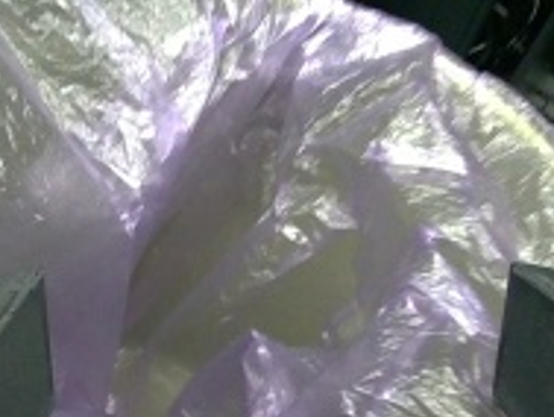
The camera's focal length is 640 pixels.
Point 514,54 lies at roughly 169.0 centimetres from the camera.
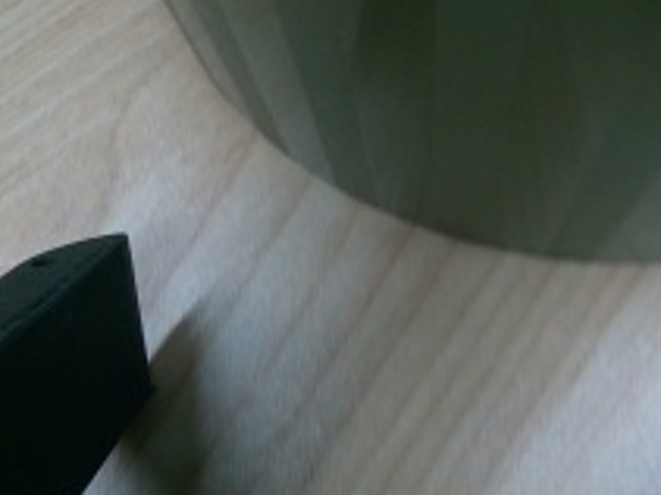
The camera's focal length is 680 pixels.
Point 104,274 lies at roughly 8.0 centimetres from the camera.
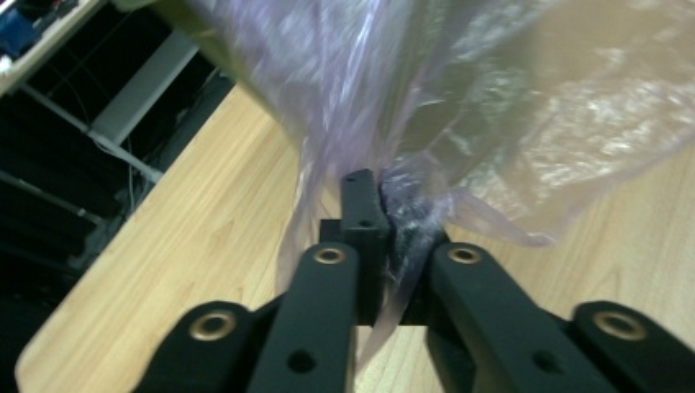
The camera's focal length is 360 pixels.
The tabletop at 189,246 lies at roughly 35.8 centimetres from the camera.
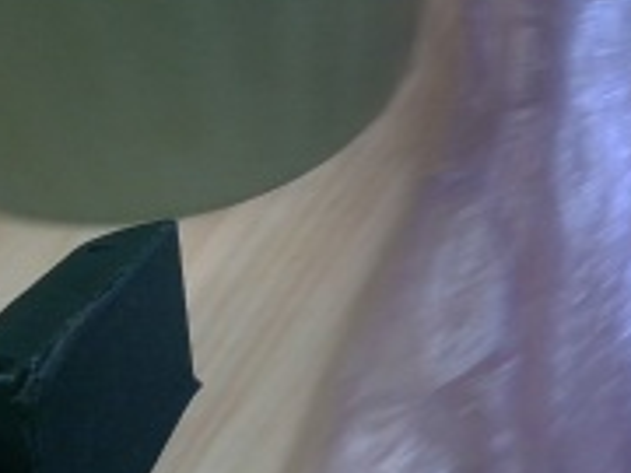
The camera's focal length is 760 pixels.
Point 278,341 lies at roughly 17.3 centimetres from the camera.
